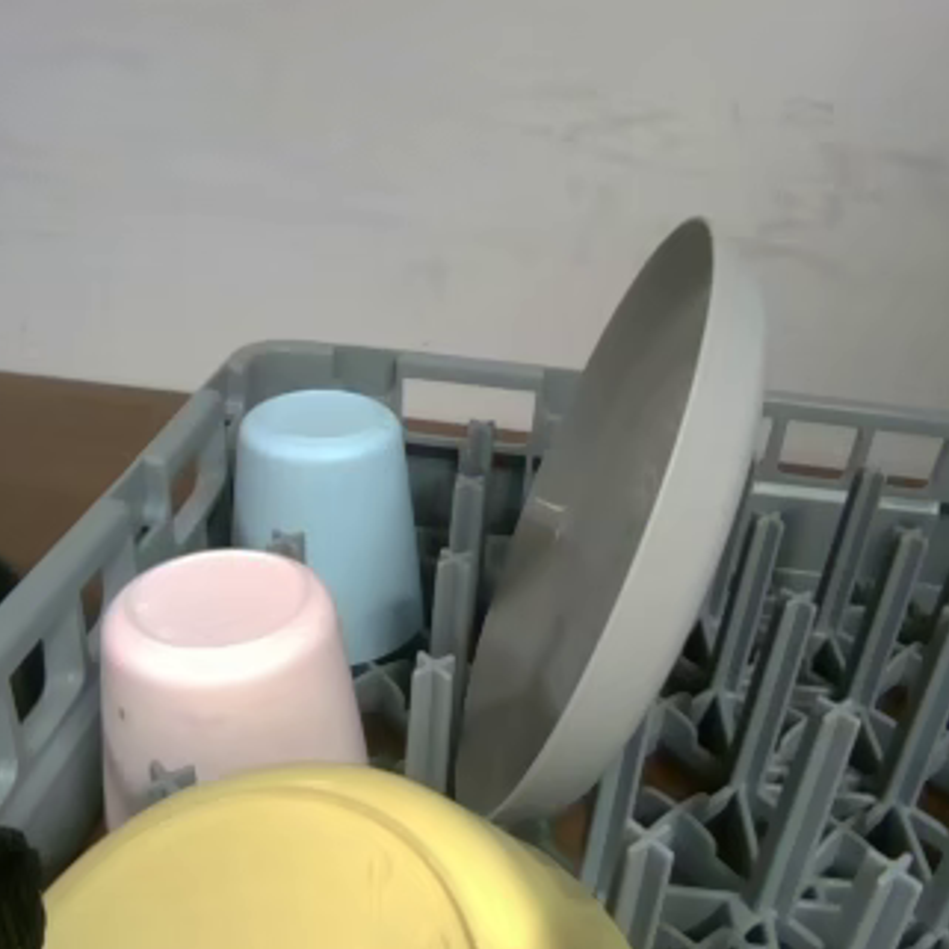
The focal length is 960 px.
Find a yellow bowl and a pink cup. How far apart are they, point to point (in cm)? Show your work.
Yellow bowl: at (308, 917), depth: about 14.4 cm
Pink cup: at (229, 699), depth: about 22.3 cm
Gap in the image plane: about 3.9 cm
Depth gap = 22.3 - 14.4 = 7.9 cm
Straight-line distance = sqrt(gap in the image plane^2 + depth gap^2) = sqrt(3.9^2 + 7.9^2) = 8.8 cm
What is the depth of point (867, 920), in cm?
21.1
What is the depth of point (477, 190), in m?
0.565
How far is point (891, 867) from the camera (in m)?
0.204
